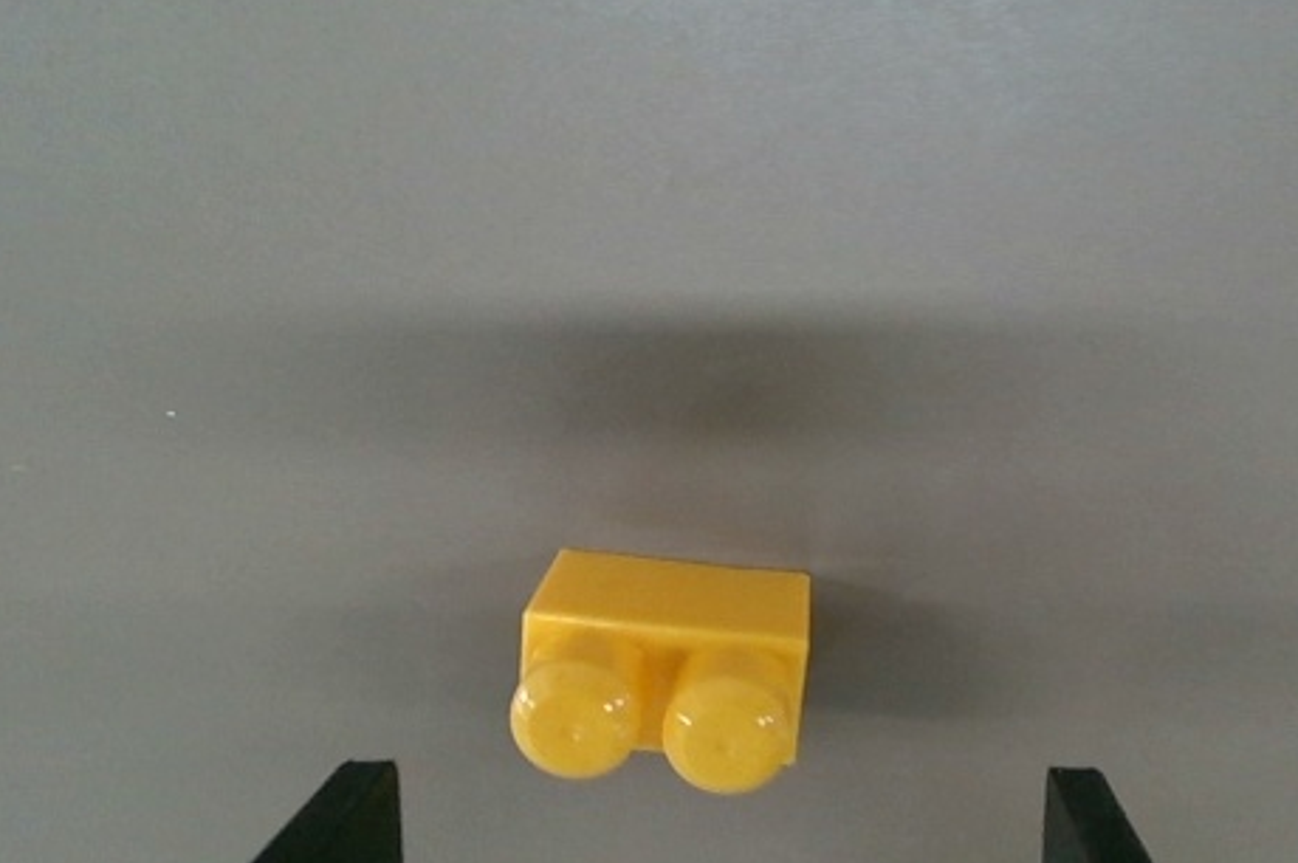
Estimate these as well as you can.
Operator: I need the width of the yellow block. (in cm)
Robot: 6 cm
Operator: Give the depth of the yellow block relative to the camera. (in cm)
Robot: 23 cm
